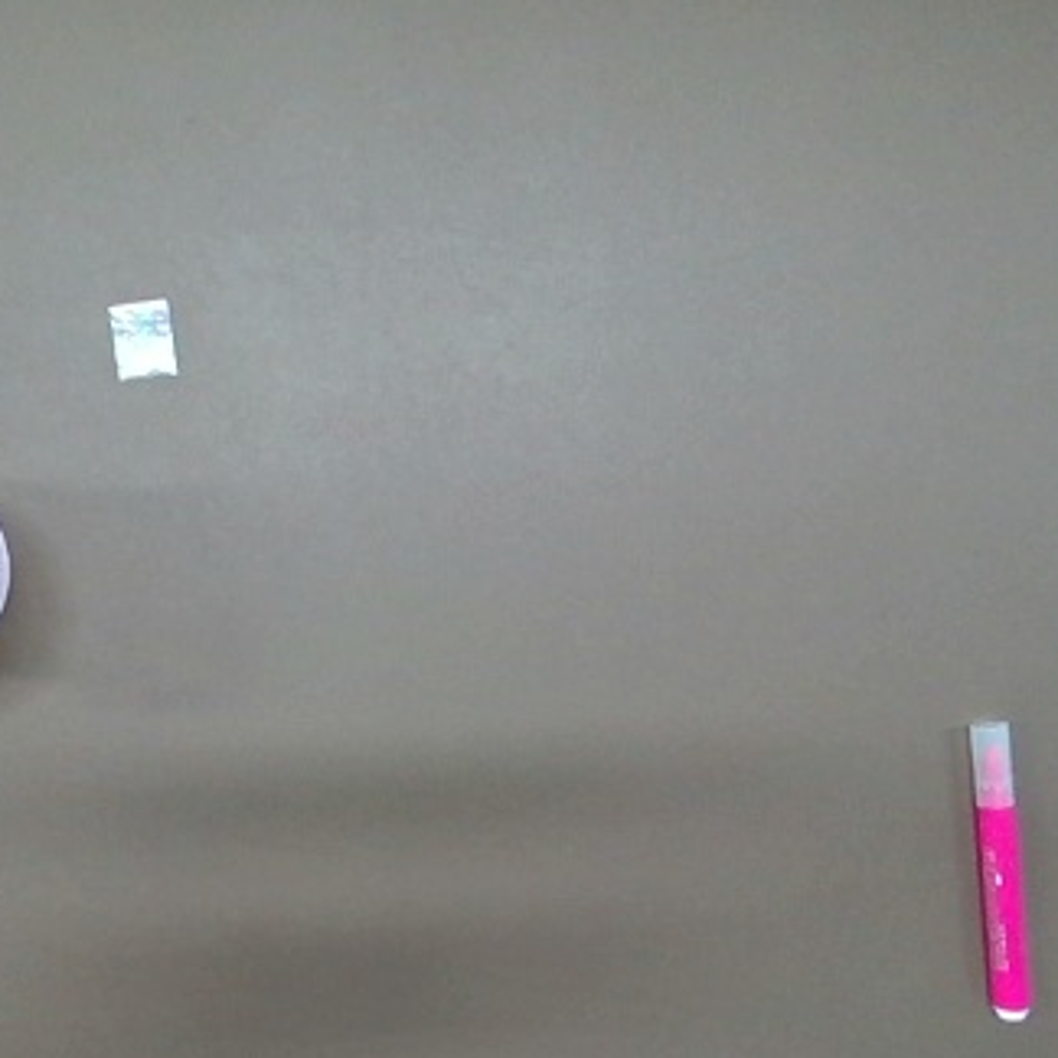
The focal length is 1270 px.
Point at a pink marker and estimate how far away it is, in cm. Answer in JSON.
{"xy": [997, 821], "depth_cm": 53.5}
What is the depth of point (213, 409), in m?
0.518
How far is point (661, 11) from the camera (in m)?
0.491
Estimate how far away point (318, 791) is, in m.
0.543
